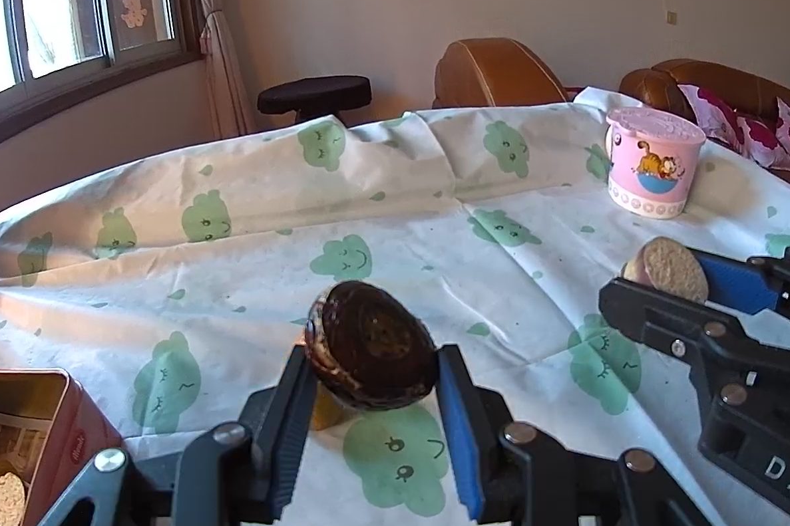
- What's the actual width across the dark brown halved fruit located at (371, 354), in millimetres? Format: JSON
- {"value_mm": 40}
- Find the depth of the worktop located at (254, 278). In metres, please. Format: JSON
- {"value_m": 0.281}
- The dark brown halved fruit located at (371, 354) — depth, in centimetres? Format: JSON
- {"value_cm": 10.6}
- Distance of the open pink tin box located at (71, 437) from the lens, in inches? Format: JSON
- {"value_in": 4.9}
